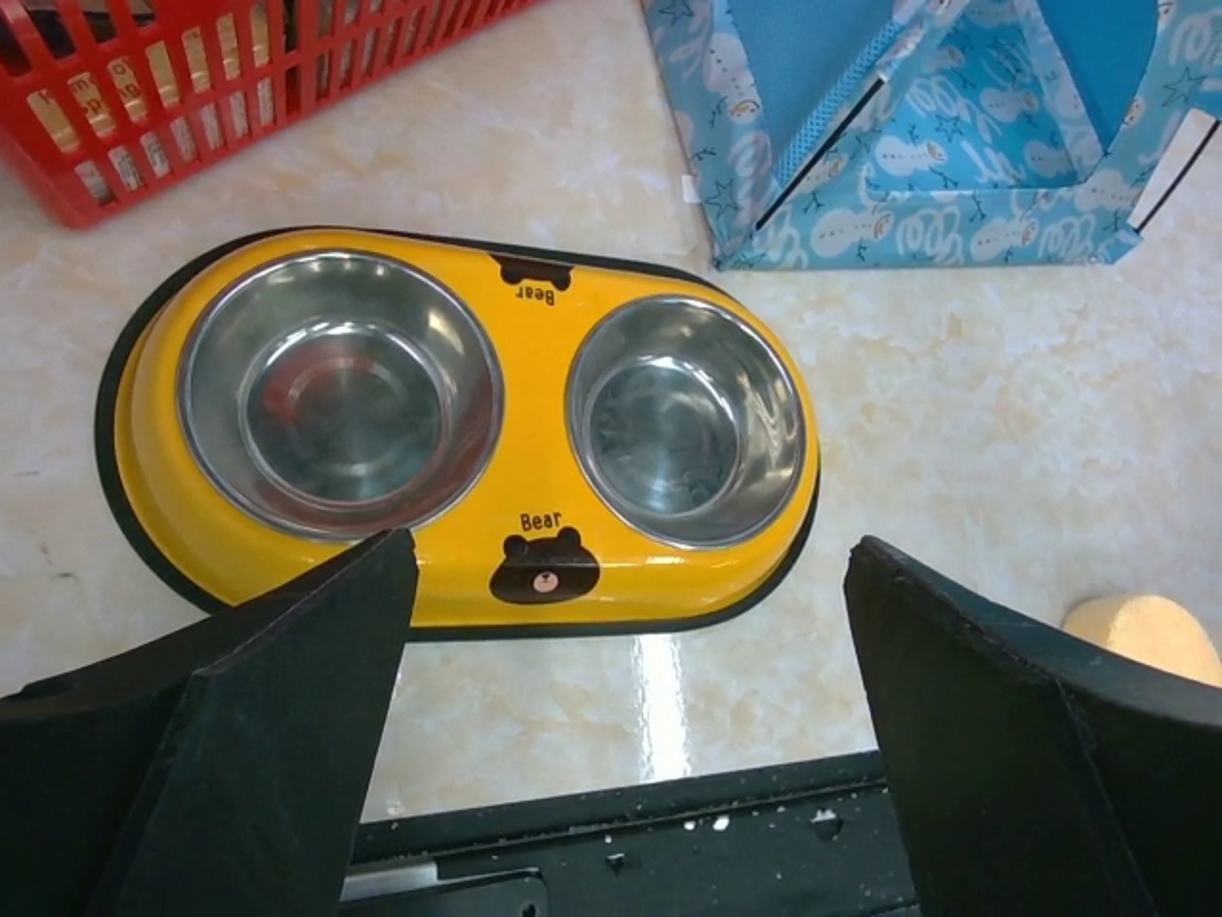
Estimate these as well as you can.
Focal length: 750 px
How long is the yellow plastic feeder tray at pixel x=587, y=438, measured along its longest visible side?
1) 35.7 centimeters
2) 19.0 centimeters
1
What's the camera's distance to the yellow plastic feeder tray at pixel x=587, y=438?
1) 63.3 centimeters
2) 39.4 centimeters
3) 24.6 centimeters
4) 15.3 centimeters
2
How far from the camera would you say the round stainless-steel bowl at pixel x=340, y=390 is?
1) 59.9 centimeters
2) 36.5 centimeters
2
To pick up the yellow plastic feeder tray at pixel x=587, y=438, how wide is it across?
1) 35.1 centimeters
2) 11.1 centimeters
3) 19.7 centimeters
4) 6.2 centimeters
3
